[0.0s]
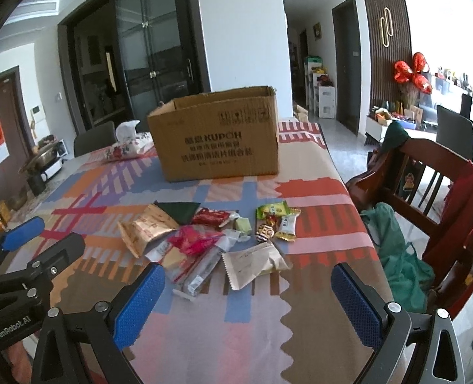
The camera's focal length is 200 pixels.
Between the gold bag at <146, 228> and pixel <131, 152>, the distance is 0.407m.
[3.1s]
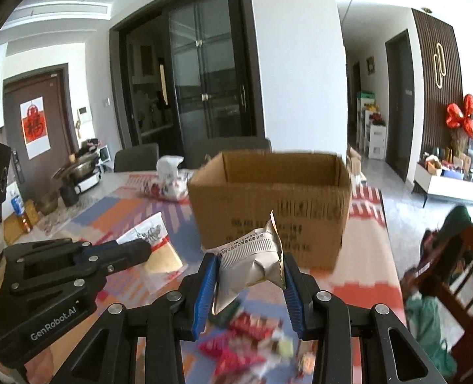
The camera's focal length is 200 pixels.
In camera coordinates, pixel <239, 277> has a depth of 0.103m.
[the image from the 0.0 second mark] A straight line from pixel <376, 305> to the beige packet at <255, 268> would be 0.142m long.
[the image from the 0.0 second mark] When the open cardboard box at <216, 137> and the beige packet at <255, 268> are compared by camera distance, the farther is the open cardboard box.
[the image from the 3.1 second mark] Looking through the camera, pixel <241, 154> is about 0.390m away.
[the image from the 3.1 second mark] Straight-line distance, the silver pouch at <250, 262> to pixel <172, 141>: 2.879m.
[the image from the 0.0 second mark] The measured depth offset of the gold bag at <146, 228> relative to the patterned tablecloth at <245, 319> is 0.090m.
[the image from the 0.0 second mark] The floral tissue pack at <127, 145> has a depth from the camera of 0.565m.
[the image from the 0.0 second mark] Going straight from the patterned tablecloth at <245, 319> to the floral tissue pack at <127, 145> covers 0.598m.
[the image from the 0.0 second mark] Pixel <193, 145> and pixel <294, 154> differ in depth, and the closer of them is pixel <193, 145>.
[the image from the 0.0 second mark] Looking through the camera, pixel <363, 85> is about 1.899m away.
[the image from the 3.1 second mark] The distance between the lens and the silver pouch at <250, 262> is 0.103m.
